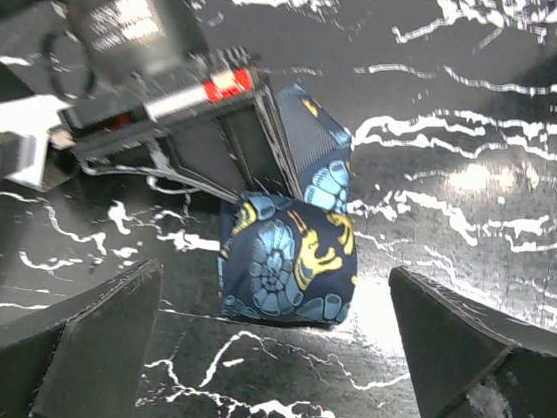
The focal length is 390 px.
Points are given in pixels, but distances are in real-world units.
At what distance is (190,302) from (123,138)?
0.10m

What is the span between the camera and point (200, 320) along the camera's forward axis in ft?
0.73

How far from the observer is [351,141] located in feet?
0.83

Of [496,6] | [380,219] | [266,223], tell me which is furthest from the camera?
[496,6]

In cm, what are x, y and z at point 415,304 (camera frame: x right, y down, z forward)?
(4.4, 3.1, 12.4)

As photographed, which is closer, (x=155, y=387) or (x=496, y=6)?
(x=155, y=387)

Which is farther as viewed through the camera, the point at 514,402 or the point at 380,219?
the point at 380,219

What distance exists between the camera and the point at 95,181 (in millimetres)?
258

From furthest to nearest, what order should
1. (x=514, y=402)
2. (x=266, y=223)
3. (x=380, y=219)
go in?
(x=380, y=219)
(x=266, y=223)
(x=514, y=402)

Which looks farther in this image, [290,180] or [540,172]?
[540,172]

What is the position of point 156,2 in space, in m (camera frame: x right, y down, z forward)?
(-0.053, -0.090, 0.173)

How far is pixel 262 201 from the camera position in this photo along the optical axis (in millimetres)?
180

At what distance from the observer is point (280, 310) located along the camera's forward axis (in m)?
0.17

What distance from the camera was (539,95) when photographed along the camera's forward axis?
0.25m

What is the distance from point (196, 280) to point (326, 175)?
10.0 cm

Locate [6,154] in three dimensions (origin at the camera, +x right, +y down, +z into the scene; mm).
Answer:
(-138, -28, 198)

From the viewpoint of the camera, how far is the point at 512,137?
0.25 meters

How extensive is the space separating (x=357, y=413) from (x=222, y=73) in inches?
7.15

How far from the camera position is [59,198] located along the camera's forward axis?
25.5 cm

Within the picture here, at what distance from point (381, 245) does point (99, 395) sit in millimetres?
172

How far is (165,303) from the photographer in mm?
227

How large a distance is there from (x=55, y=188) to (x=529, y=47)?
13.15 inches
